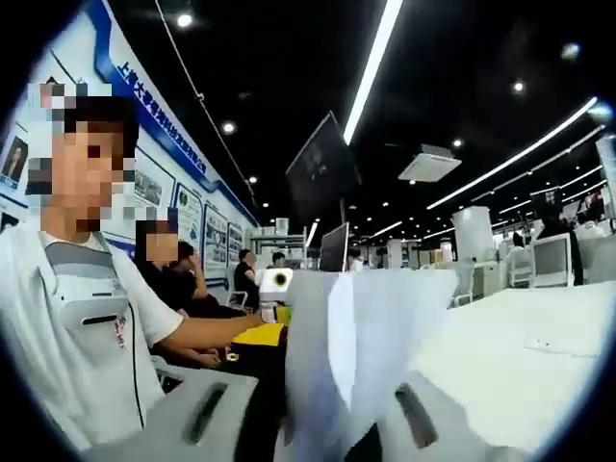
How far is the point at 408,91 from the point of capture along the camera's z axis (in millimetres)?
1787

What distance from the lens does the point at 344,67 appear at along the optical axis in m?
1.61

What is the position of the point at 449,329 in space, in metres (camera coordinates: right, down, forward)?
(0.399, 0.271, 0.426)

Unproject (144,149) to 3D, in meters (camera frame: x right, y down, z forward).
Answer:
(-1.399, -0.724, 1.198)

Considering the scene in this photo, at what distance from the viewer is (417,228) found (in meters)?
5.24

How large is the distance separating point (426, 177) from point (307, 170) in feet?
10.36

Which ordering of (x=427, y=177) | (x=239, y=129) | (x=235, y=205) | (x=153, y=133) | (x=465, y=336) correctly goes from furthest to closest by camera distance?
(x=235, y=205) > (x=427, y=177) > (x=239, y=129) > (x=153, y=133) > (x=465, y=336)

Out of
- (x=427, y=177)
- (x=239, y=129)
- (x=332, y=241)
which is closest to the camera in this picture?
(x=332, y=241)

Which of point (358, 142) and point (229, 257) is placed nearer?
point (358, 142)

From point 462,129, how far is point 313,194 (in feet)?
9.89

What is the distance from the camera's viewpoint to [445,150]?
100.97 inches

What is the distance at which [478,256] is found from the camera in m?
4.58

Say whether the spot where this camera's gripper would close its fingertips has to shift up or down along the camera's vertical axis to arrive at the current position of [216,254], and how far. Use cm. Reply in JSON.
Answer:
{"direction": "down", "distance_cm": 26.0}

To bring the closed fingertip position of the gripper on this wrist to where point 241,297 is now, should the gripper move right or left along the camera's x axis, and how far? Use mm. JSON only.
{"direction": "left", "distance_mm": 839}

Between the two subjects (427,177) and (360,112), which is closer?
(360,112)

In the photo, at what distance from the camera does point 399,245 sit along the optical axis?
5391 millimetres

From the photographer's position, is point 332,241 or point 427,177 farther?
point 427,177

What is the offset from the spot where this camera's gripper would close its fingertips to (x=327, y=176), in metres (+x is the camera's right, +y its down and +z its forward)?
(0.074, -0.312, 0.748)

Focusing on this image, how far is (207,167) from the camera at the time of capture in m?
2.63

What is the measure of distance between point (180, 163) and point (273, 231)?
133.30 inches

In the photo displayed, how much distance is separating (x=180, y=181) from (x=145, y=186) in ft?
2.18

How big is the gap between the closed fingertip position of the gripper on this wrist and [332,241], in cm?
83.5

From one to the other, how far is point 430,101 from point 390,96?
0.58 metres

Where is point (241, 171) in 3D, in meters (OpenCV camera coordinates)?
(-1.345, -1.247, 3.766)

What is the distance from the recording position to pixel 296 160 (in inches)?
42.85

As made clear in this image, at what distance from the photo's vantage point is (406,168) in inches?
118.69

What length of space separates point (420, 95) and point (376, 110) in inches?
25.26
